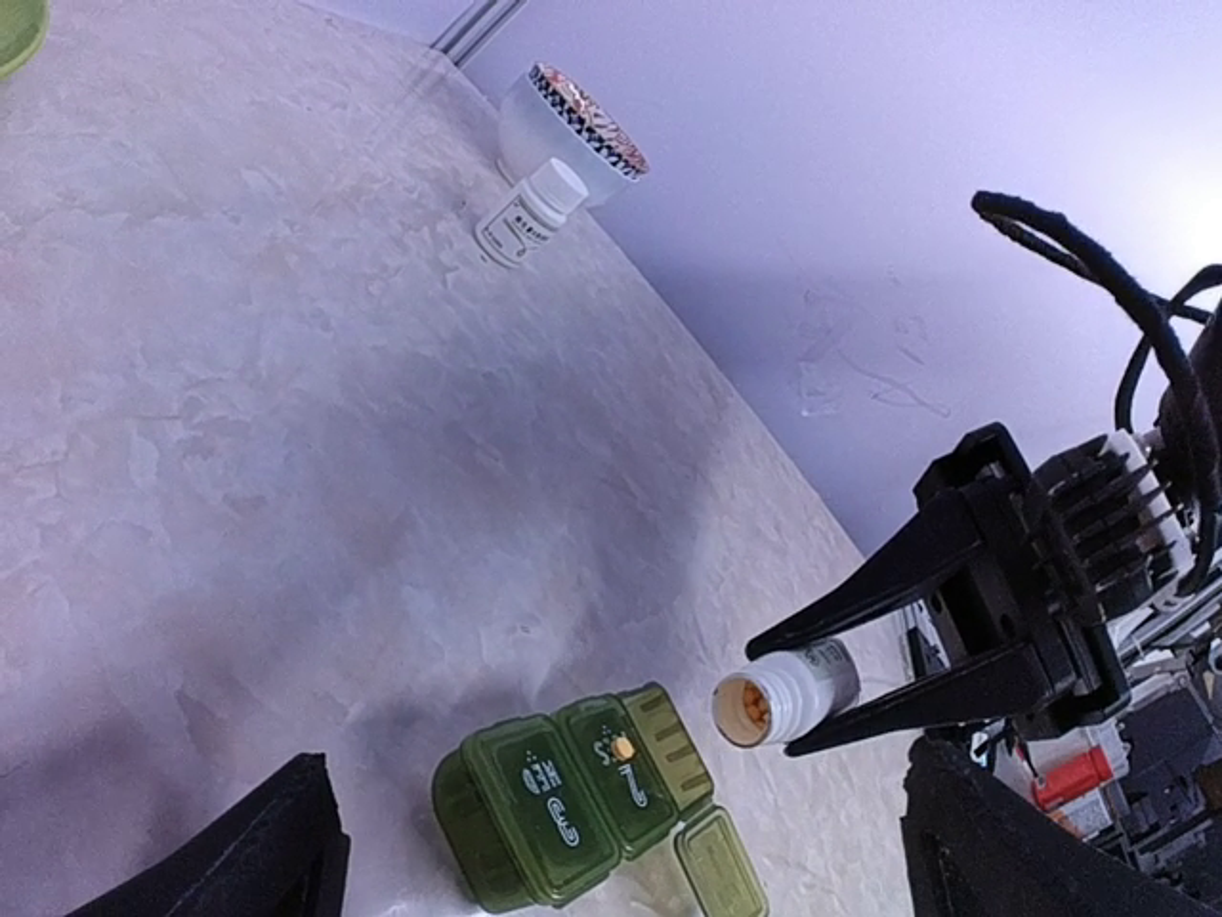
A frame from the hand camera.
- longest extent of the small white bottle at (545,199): 2.4 inches
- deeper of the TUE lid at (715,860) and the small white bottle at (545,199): The small white bottle
